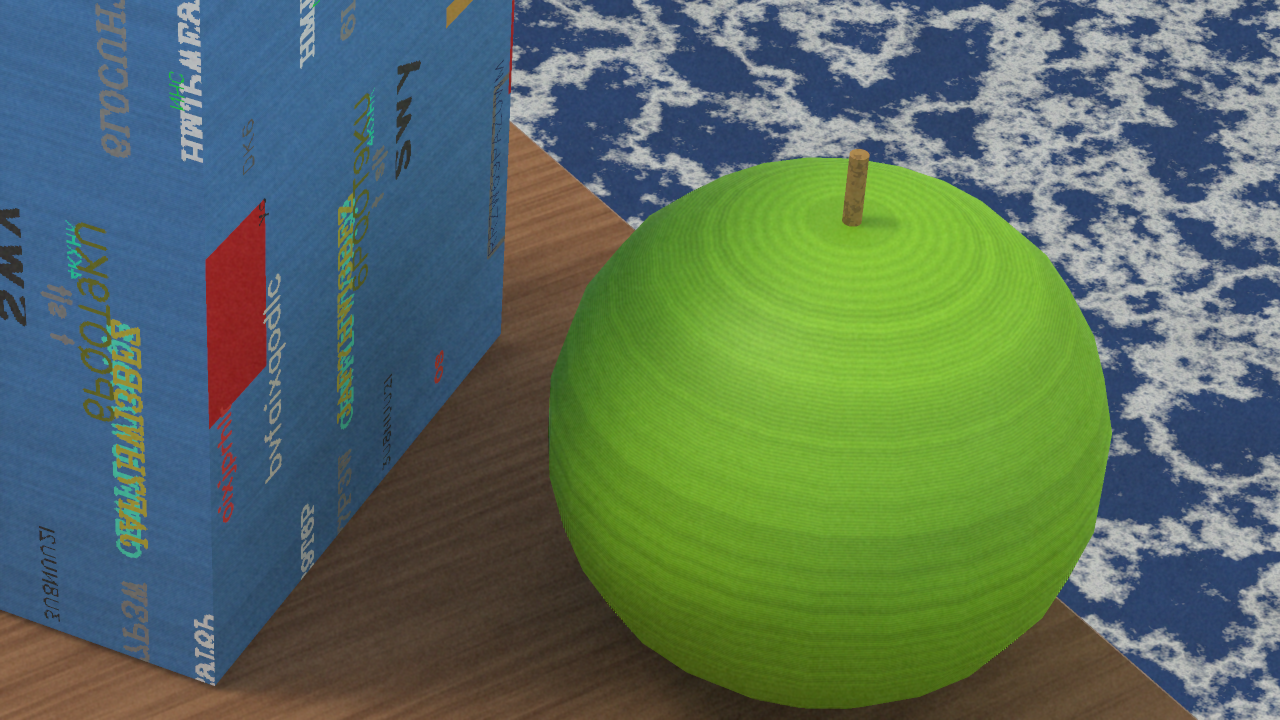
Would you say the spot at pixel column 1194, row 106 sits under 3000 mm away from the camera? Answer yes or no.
Yes.
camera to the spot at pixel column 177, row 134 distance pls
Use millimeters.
414 mm.
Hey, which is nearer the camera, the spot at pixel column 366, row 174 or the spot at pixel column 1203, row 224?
The spot at pixel column 366, row 174.
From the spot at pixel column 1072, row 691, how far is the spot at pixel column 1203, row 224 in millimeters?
1711 mm.
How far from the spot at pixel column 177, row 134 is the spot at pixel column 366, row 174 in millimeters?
53 mm.
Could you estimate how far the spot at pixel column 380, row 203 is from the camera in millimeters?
471 mm.
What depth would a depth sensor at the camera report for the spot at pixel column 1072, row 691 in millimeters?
476 mm.
